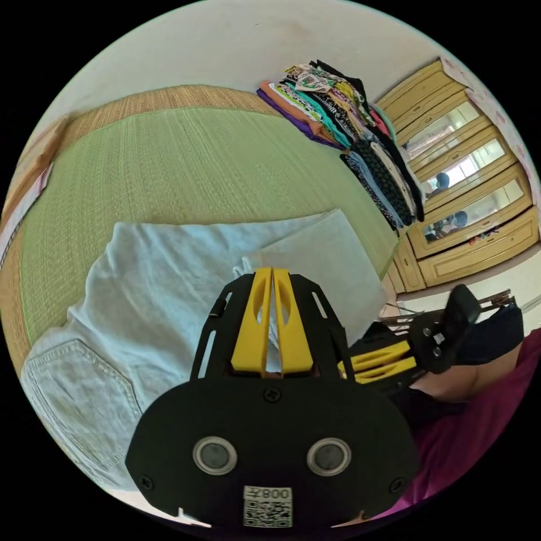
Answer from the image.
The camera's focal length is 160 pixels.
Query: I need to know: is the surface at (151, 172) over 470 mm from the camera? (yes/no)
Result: No.
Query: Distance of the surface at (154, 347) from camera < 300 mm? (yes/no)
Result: Yes.
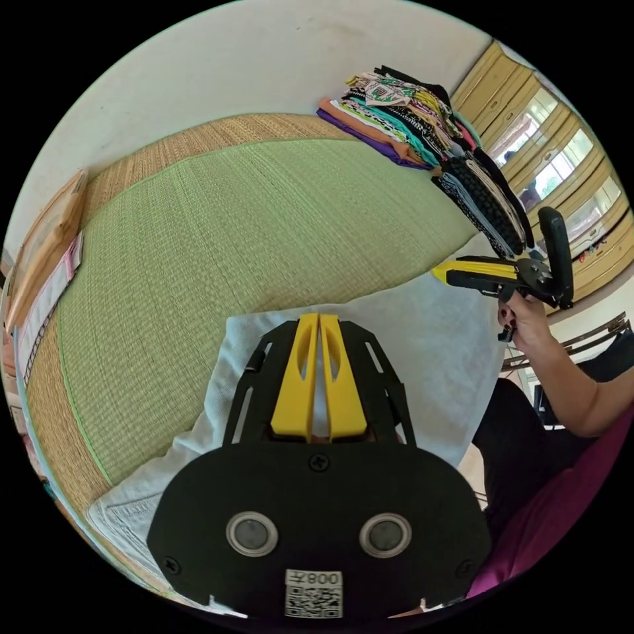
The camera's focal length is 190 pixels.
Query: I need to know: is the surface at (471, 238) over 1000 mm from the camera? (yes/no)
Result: No.
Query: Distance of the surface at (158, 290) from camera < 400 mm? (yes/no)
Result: Yes.
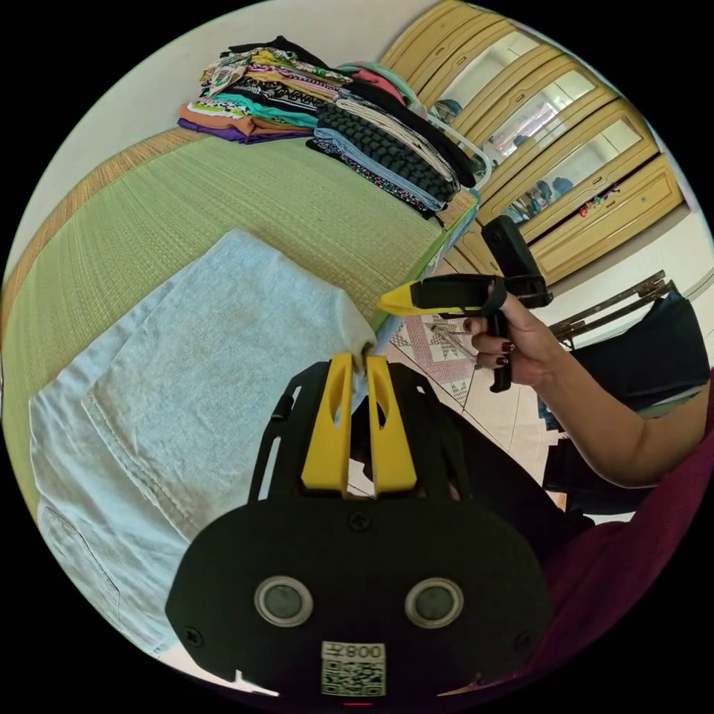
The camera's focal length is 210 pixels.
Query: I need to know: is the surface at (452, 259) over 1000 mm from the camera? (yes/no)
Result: Yes.
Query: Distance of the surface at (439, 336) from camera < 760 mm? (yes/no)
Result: No.
